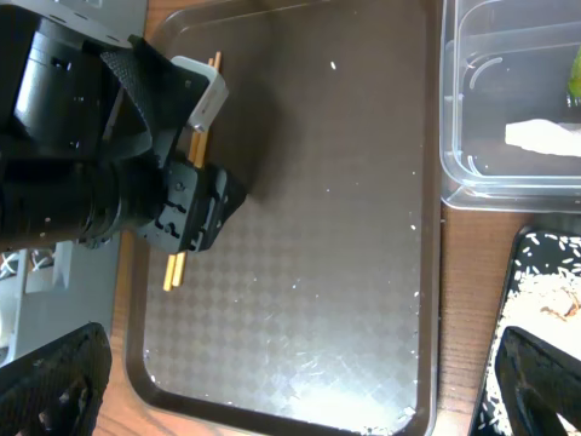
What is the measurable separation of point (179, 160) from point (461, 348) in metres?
0.251

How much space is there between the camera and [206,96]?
0.887 feet

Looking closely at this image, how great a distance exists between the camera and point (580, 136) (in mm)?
253

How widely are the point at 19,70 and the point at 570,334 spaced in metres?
0.354

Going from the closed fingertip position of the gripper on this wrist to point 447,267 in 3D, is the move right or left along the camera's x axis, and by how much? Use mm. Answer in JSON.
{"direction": "right", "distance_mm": 121}

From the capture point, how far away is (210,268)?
38.4cm

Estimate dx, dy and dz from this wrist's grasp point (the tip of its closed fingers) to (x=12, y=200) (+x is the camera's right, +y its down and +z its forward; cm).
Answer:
(-13.2, -4.3, 9.1)

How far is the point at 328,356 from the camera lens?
33.2 cm

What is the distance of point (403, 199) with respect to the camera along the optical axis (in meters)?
0.321

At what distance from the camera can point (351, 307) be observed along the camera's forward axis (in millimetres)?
329

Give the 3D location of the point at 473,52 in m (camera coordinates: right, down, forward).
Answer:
(0.146, -0.131, 0.307)

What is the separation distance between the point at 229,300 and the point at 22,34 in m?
0.268

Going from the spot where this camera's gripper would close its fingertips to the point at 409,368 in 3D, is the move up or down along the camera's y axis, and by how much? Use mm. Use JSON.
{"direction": "down", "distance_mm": 84}

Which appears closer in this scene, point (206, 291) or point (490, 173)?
point (490, 173)

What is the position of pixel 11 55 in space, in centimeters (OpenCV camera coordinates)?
(-11.2, -6.5, 15.8)

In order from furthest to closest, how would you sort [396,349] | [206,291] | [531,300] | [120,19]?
[120,19] > [206,291] > [396,349] > [531,300]

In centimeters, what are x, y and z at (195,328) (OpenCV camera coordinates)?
(-9.2, 10.8, 38.3)

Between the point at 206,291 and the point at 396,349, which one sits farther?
the point at 206,291

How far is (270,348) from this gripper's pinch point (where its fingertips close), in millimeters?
271

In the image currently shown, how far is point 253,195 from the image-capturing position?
373 millimetres

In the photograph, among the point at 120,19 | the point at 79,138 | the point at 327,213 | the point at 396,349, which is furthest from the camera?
the point at 120,19

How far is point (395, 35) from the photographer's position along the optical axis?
1.099ft

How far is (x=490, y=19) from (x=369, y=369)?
11.66 inches

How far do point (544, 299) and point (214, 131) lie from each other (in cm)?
31.9

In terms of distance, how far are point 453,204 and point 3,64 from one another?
287 mm

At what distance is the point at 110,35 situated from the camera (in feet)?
0.642

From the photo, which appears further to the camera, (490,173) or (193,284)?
(193,284)
